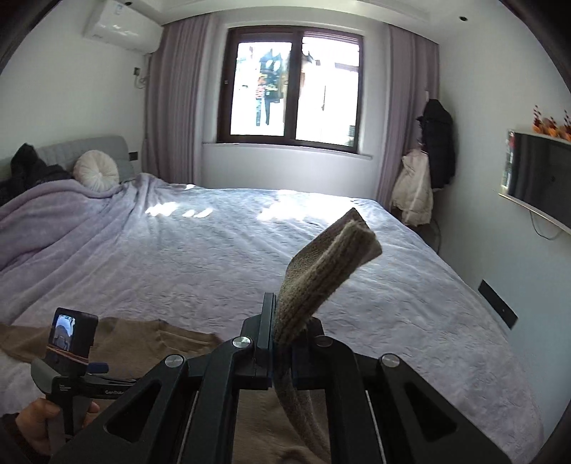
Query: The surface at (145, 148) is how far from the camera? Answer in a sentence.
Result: The camera is 168.5 cm from the surface at (145, 148).
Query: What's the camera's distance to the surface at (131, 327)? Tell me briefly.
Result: Roughly 34.9 cm.
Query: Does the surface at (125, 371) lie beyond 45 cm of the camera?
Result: No
